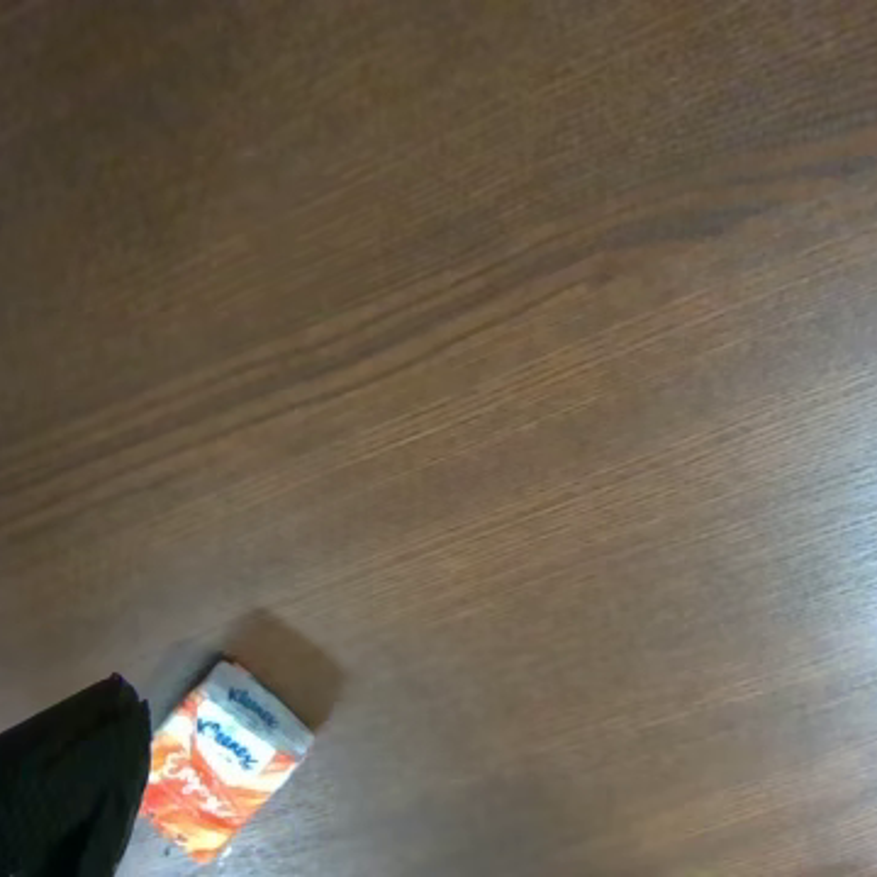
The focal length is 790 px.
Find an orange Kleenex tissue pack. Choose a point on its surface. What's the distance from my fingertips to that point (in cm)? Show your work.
Where the fingertips would meet: pixel (520, 726), depth ≈ 9.5 cm
Orange Kleenex tissue pack: pixel (227, 746), depth ≈ 33.4 cm
Ahead = object depth − fingertip depth = 33.4 − 9.5 = 23.9 cm
Right of the fingertips ≈ -12.5 cm
Down from the fingertips ≈ 9.7 cm
Straight-line distance = √(ahead² + right² + down²) = √(23.9² + (-12.5)² + 9.7²) = 28.7 cm
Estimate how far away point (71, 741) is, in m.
0.08
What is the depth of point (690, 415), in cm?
30.1
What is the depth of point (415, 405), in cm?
30.8
